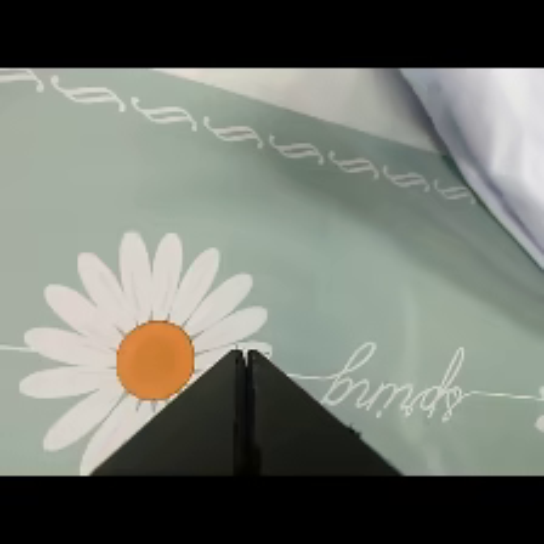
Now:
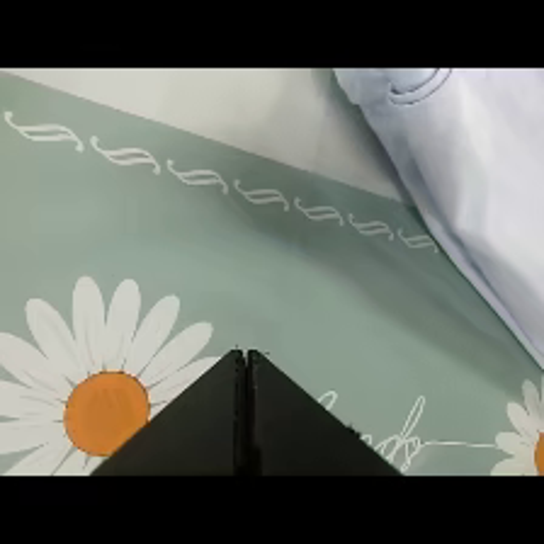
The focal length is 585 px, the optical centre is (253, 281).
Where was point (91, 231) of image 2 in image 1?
[134, 188]
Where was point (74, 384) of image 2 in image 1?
[124, 333]
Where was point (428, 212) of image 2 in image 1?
[464, 162]
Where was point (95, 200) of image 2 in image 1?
[137, 158]
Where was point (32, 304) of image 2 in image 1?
[83, 258]
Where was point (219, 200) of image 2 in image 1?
[255, 155]
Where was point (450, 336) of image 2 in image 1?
[490, 287]
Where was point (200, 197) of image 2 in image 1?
[236, 153]
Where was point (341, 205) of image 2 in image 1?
[375, 157]
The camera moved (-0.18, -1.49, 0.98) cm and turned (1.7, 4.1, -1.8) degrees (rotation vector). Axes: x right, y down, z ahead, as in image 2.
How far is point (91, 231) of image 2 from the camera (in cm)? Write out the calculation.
Same point in image 1: (134, 188)
Lens distortion: small
Without the rotation = (134, 188) rotated by (-1.7, -4.1, 1.8) degrees = (93, 200)
Shift in y = 200 - 231 = -31 px
Pixels from centre = 200 - 281 = -81 px
Depth = (focal length * move down - pixels from centre * move ahead) / shift = (585 * (-1.49) - (-81) * 0.98) / (-31) = (-871.65 - (-79.38)) / (-31) = -792.27 / (-31) = 25.6 cm
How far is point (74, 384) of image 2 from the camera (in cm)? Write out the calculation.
Same point in image 1: (124, 333)
Lens distortion: small
Without the rotation = (124, 333) rotated by (-1.7, -4.1, 1.8) degrees = (77, 347)
Shift in y = 347 - 384 = -37 px
Pixels from centre = 347 - 281 = 66 px
Depth = (focal length * move down - pixels from centre * move ahead) / shift = (585 * (-1.49) - 66 * 0.98) / (-37) = (-871.65 - 64.68) / (-37) = -936.33 / (-37) = 25.3 cm
